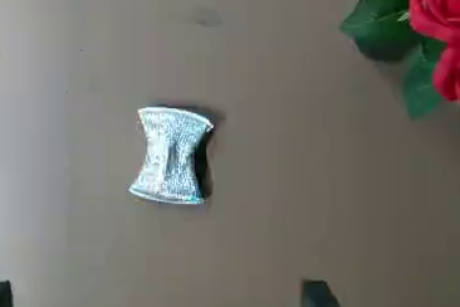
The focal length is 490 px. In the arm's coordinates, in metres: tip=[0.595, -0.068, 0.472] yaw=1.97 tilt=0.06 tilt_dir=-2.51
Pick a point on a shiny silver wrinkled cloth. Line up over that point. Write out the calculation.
Shiny silver wrinkled cloth: at (176, 131)
Spot straight below the gripper: (187, 140)
Gap right in the picture: about -0.012 m
Gap up in the picture: about 0.012 m
Picture right, in the arm's axes = (cos(yaw), sin(yaw)) = (cos(1.97), sin(1.97)) = (-0.389, 0.921)
Picture up, in the arm's axes = (-sin(yaw), cos(yaw)) = (-0.921, -0.389)
Move = gap right * picture right + gap up * picture up = -0.012 * (-0.389, 0.921) + 0.012 * (-0.921, -0.389) = (-0.006, -0.016) m
Target = tip + move = (0.595, -0.068) + (-0.006, -0.016) = (0.589, -0.084) m
Length of the move = sqrt((-0.006)^2 + (-0.016)^2) = 0.017 m
Lined up before the move (within 0.02 m)? 0.017 < 0.02, so yes
